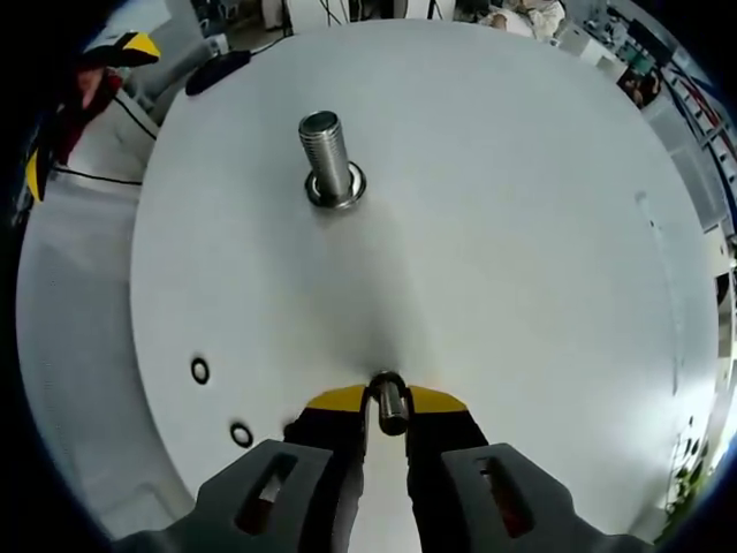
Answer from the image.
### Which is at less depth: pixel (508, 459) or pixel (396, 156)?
pixel (508, 459)

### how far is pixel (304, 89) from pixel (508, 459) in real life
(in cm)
30.0

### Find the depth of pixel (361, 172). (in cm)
13.8

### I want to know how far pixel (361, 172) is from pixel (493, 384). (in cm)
15.2

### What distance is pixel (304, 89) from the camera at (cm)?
18.1

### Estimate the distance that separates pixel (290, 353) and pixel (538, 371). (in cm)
15.6

